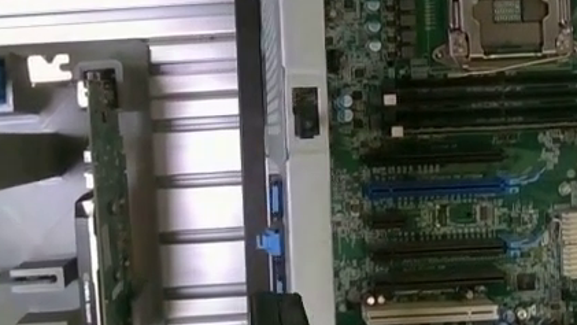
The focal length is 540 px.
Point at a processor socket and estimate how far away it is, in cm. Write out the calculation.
Location: (509, 7)
Edges: (449, 12), (571, 10)
Apparent size = √((571 − 449)² + (12 − 10)²) = 122 px
True size ≈ 8.1 cm
Distance from the camera = focal length × true size ÷ apparent size = 540 × 8.1 ÷ 122 = 35.9 cm
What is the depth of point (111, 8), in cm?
37.7
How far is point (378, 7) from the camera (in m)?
0.354
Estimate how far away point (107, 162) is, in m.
0.318
